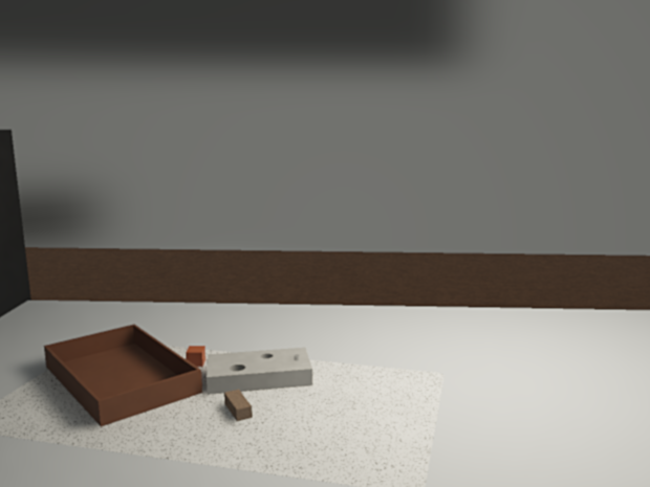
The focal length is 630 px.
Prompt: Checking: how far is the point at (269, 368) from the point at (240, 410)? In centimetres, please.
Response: 12.0 centimetres

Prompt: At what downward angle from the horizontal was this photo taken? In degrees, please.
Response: 14°

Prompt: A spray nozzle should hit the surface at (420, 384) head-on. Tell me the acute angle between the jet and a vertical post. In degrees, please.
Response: 0°

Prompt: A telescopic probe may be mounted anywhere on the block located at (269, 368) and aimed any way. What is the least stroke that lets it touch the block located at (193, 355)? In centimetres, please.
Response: 1.9 centimetres

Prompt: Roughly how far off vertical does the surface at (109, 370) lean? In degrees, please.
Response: 90°

